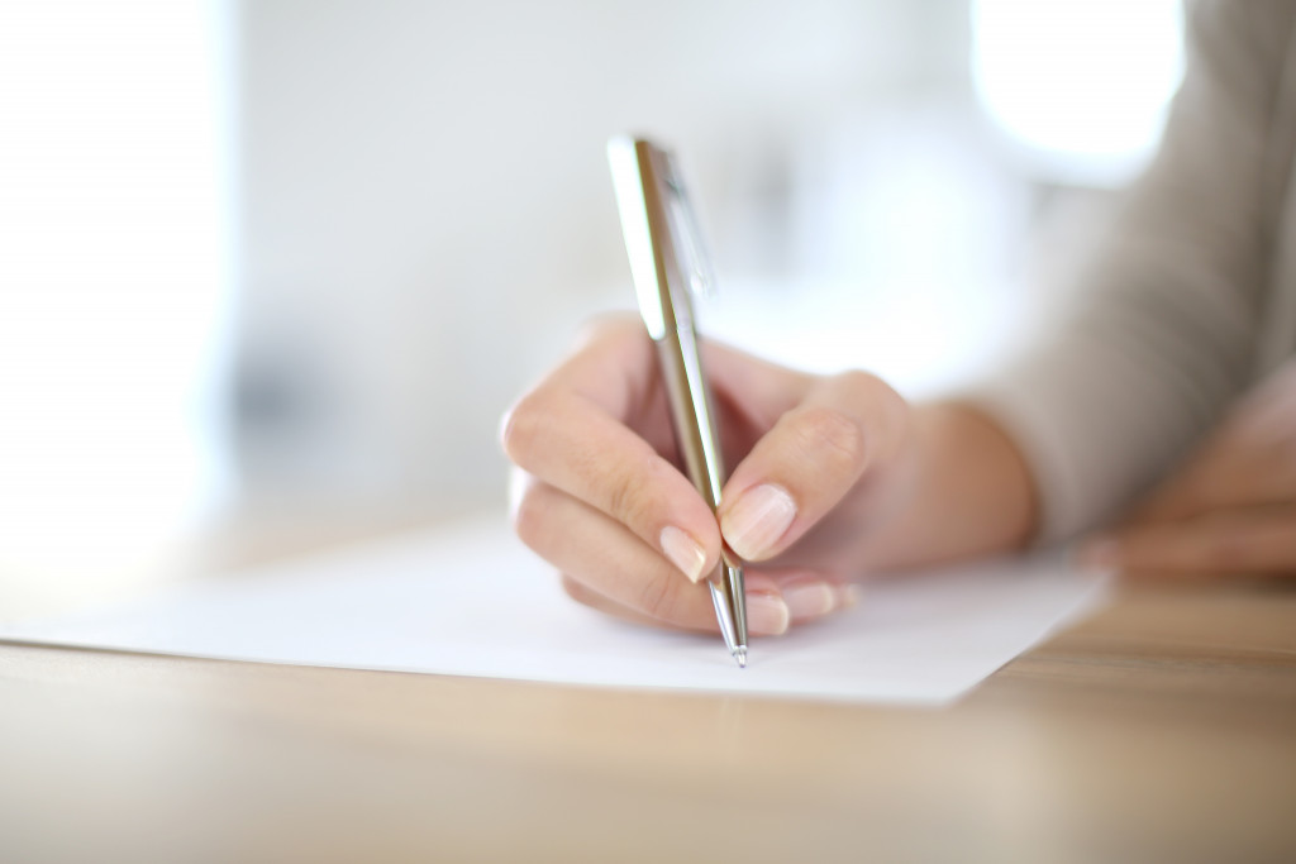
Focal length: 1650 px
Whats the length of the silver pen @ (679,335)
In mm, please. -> 127 millimetres
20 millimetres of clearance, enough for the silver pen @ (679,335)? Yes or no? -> yes
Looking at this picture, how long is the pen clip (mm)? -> 38 millimetres
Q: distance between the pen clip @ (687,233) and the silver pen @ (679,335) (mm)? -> 49 millimetres
